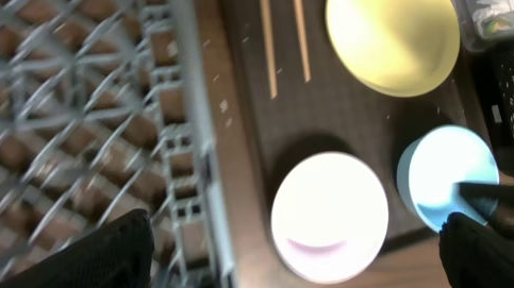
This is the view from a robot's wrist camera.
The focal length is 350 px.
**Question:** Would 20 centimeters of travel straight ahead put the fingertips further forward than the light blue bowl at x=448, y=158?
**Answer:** No.

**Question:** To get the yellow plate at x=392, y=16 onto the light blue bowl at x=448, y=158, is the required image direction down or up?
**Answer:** down

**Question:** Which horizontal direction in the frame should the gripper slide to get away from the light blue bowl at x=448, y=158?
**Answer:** left

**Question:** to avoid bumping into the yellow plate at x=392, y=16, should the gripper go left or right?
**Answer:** left

